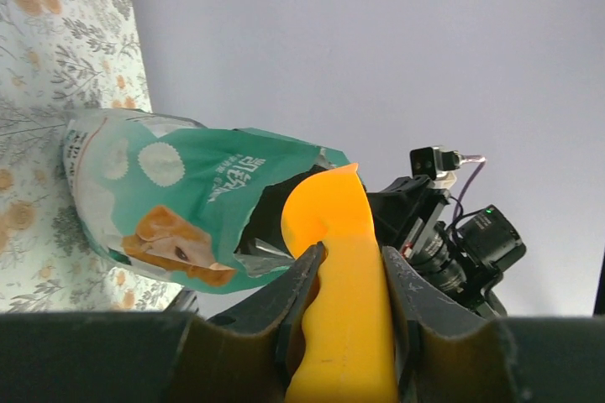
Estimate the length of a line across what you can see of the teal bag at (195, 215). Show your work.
Physical span ≈ 16.0 cm
Edges: (185, 286), (209, 128)
Span in the image = √((209 − 185)² + (286 − 128)²) = 160 px
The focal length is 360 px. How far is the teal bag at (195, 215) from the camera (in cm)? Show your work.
Depth = focal length × physical span ÷ span in the image = 360 × 16.0 ÷ 160 = 36.0 cm
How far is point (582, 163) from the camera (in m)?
0.773
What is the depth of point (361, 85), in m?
0.717
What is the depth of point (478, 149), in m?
0.758
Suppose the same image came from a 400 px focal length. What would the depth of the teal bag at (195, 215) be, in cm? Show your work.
Depth = focal length × physical span ÷ span in the image = 400 × 16.0 ÷ 160 = 40.0 cm
